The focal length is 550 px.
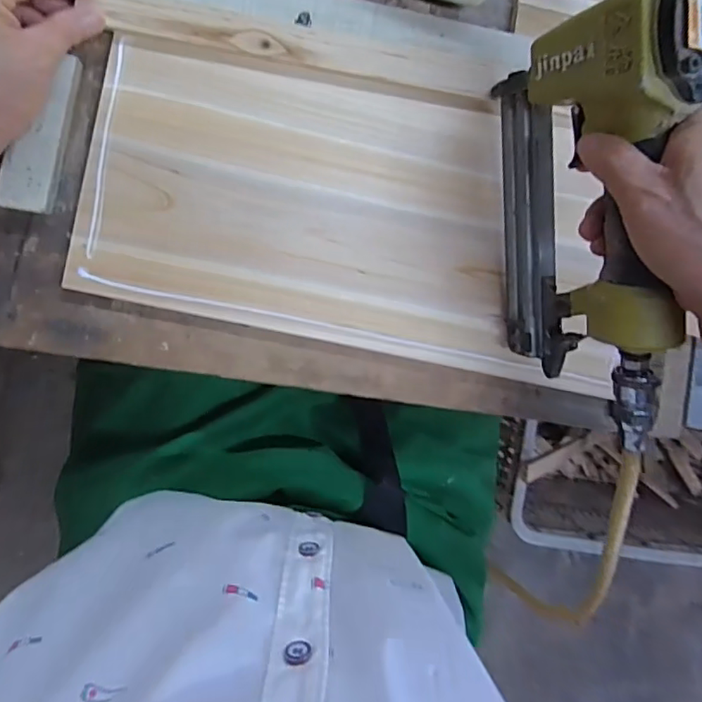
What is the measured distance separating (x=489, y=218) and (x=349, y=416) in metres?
0.222

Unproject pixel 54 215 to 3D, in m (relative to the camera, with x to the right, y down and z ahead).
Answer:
(-0.200, -0.094, 0.353)

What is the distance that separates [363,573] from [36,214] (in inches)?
11.80

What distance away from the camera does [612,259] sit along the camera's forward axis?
312 millimetres

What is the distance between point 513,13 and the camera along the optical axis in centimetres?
39.5

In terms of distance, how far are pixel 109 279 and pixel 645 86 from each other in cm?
33.6

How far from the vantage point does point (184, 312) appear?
38.5 cm

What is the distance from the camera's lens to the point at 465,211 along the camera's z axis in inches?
16.36

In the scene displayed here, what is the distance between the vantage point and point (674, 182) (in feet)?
0.848

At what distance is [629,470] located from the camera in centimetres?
35.9

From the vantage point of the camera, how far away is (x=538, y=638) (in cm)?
135.0

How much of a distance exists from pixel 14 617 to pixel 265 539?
0.126 m

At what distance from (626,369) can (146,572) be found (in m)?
0.286

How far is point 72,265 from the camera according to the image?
1.162ft

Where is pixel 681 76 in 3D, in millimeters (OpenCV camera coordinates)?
(156, -131, 240)

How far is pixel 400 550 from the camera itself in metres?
0.357

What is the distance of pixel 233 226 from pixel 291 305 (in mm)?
72

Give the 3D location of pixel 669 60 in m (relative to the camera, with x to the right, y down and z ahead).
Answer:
(0.151, -0.139, 0.240)

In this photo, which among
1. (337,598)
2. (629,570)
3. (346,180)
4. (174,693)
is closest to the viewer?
(174,693)

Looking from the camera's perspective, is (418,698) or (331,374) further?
(331,374)

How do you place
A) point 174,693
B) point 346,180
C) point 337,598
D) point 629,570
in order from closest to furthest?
point 174,693
point 337,598
point 346,180
point 629,570

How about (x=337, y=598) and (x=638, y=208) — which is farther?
(x=337, y=598)

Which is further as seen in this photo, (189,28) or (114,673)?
(189,28)
